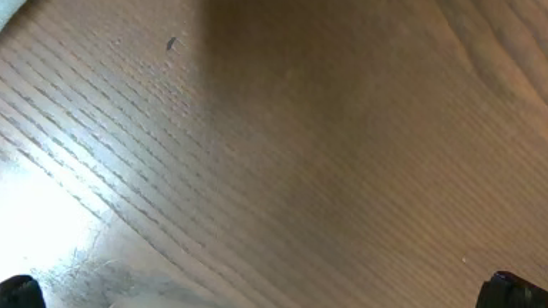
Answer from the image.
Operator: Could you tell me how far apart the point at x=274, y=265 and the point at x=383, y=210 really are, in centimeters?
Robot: 6.7cm.
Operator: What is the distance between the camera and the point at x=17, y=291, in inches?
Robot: 3.3in.
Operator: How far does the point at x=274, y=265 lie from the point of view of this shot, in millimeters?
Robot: 256mm.
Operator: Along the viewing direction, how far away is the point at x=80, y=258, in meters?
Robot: 0.236m.
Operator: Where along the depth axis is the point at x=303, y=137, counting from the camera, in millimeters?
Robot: 243mm.
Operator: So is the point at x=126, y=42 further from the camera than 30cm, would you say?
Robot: No.
